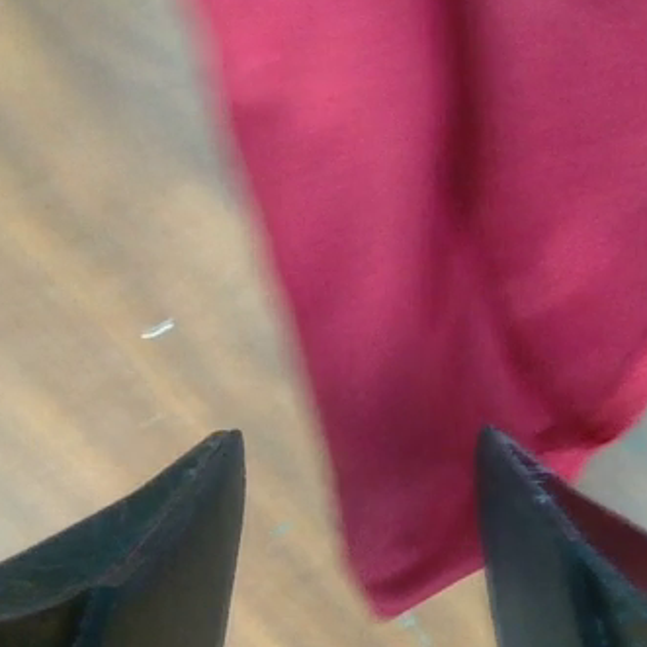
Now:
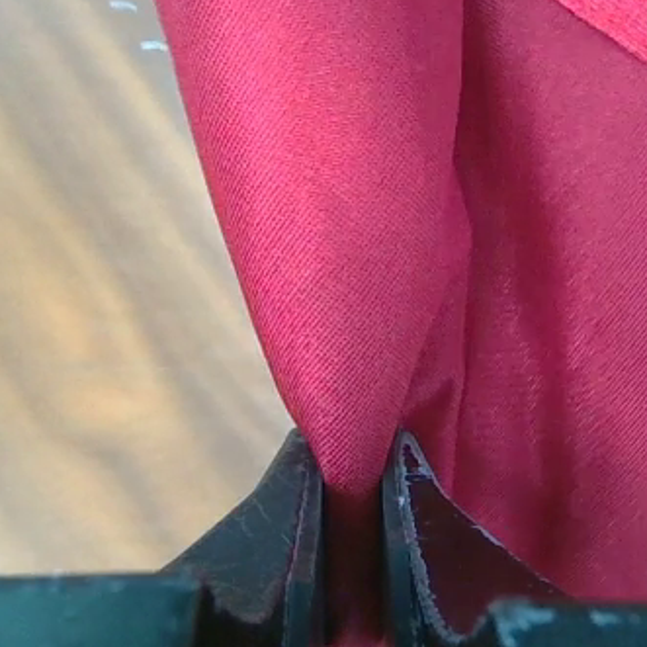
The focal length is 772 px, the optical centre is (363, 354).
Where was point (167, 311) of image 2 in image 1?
out of view
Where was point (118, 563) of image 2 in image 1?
[12, 247]
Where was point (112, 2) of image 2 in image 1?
out of view
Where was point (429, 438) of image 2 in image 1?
moved
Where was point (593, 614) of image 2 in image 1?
on the gripper
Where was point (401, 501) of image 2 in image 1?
on the gripper
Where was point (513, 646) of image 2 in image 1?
on the gripper
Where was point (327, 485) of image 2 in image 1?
on the gripper
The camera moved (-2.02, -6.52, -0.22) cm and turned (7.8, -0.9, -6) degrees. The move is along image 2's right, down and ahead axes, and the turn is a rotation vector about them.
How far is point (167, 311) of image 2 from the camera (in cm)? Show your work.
Match in image 1: out of view, so can't triangulate
Depth: about 17.0 cm
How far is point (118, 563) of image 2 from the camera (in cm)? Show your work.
Match in image 1: (12, 247)
Lens distortion: small
Without the rotation = (12, 247) rotated by (-7.8, 0.9, 6) degrees = (38, 318)
Shift in y = 318 - 563 = -245 px
Pixels from centre = 318 - 354 = -36 px
Depth = (focal length * move down - pixels from centre * move ahead) / shift = (772 * (-6.52) - (-36) * (-0.22)) / (-245) = (-5033.44 - 7.92) / (-245) = -5041.36 / (-245) = 20.6 cm
